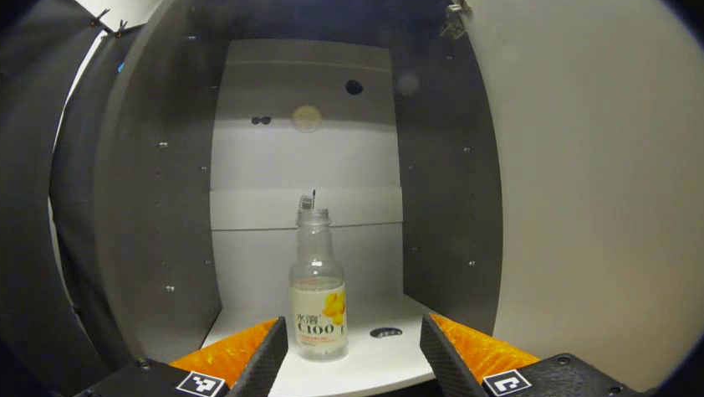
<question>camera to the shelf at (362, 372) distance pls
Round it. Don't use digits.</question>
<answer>twenty-three centimetres</answer>
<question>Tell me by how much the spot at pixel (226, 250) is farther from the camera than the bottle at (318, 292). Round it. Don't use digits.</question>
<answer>fifteen centimetres</answer>
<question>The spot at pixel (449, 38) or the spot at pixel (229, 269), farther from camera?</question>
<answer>the spot at pixel (229, 269)</answer>
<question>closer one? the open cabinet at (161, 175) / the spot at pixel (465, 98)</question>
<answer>the open cabinet at (161, 175)</answer>
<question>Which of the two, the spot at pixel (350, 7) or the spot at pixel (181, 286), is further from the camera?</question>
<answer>the spot at pixel (350, 7)</answer>
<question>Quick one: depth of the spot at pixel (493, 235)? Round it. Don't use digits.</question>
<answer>twenty-five centimetres</answer>
